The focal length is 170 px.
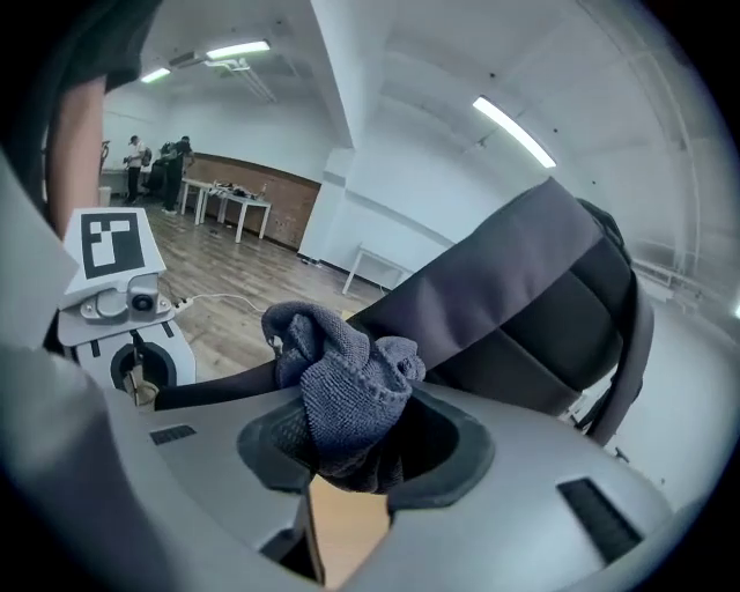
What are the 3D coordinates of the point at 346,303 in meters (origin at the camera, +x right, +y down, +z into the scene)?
(-0.270, 0.141, 2.371)

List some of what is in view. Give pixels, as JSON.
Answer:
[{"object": "blue-grey knitted cloth", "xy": [346, 389]}]

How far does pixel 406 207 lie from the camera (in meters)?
2.901

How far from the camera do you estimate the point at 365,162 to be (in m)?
2.603

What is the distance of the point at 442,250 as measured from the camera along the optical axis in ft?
10.378

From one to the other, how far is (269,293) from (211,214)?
3.201 metres

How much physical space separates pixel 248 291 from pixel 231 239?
1.689 metres

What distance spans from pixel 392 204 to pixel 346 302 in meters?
1.927

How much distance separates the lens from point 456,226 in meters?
2.959

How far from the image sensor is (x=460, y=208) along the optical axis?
282.7cm

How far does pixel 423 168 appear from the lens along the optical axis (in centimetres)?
259.9

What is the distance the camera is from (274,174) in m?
2.734

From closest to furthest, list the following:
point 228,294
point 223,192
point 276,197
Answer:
point 228,294 < point 223,192 < point 276,197

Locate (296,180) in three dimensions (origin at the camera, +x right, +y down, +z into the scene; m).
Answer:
(-1.292, -2.092, 2.810)

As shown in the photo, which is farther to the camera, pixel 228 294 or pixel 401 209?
pixel 401 209

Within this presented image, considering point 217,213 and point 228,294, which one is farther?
point 217,213

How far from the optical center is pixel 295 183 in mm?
2826

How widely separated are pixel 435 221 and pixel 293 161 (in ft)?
9.327
